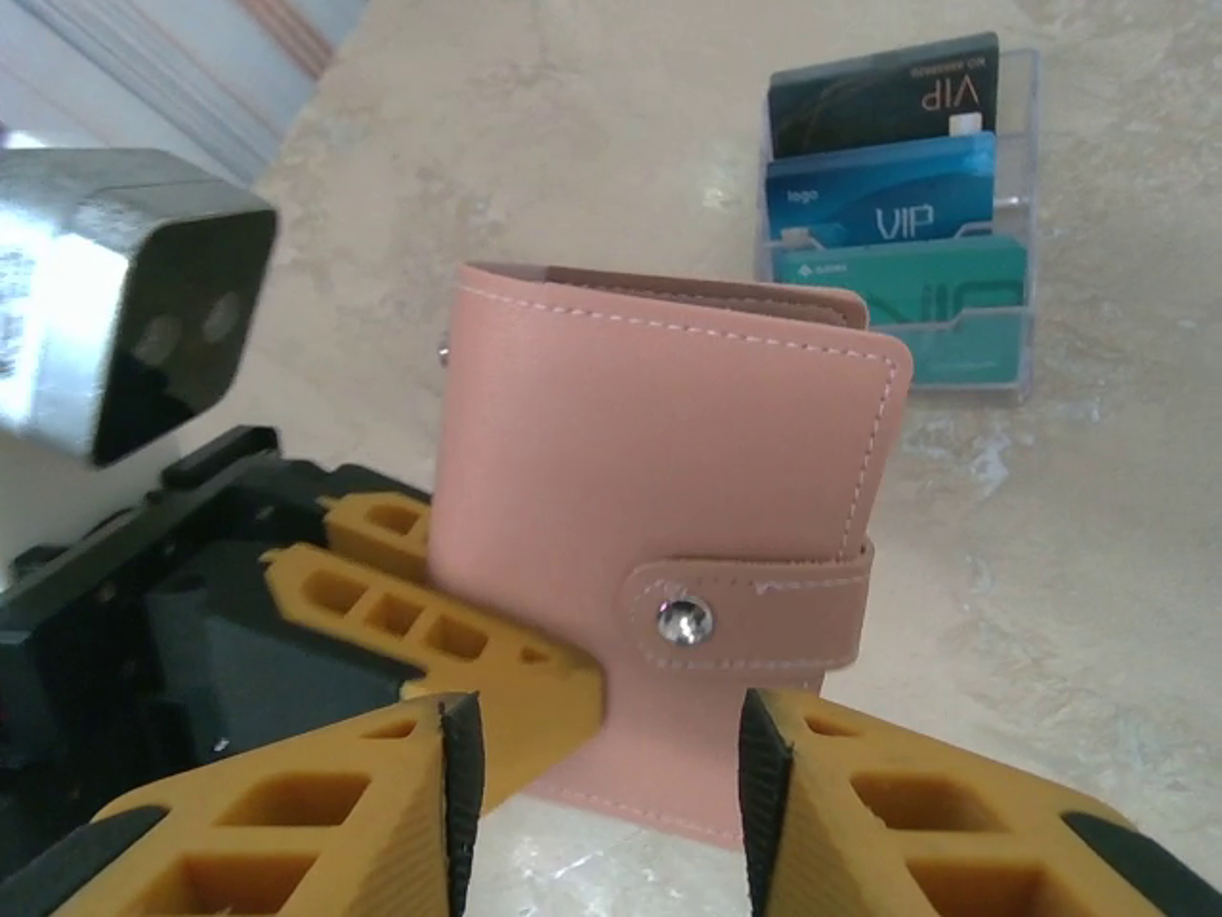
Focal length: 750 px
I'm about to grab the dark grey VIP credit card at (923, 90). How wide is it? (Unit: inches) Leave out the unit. 1.3
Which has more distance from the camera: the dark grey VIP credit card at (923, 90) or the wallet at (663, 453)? dark grey VIP credit card
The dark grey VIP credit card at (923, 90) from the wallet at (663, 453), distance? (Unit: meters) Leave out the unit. 0.243
